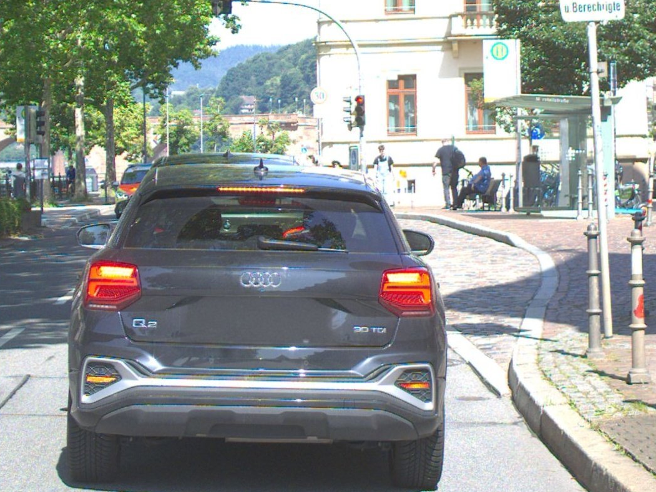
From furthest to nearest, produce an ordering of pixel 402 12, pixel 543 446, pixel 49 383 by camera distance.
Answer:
pixel 402 12 > pixel 49 383 > pixel 543 446

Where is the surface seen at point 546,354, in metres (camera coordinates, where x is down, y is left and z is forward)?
(0.76, -1.53, 15.05)

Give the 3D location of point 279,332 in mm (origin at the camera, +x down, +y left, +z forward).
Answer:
(382, 214, 9539)

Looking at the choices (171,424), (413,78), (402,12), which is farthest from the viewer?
(402,12)

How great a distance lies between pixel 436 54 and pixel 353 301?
64334 millimetres

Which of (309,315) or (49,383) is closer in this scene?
(309,315)

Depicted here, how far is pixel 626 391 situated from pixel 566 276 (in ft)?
41.5

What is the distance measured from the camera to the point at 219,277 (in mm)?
9583

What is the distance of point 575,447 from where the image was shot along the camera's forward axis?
11.3 meters

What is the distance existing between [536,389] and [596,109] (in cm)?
3056

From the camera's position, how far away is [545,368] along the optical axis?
14200 mm

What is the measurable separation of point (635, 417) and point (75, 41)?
213 ft

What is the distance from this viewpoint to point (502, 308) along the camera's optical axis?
68.0 feet

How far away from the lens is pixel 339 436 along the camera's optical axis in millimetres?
9517

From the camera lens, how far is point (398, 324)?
31.3 feet

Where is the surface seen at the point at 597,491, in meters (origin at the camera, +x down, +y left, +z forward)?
(1.18, -1.30, 10.43)

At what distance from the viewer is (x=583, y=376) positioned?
13529mm

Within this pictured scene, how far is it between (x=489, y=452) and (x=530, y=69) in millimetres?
35617

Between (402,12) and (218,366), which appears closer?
(218,366)

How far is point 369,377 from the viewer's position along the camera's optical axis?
948 cm

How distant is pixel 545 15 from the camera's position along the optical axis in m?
48.2

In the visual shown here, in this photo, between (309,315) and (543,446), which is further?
(543,446)

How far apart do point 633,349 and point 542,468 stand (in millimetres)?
4280
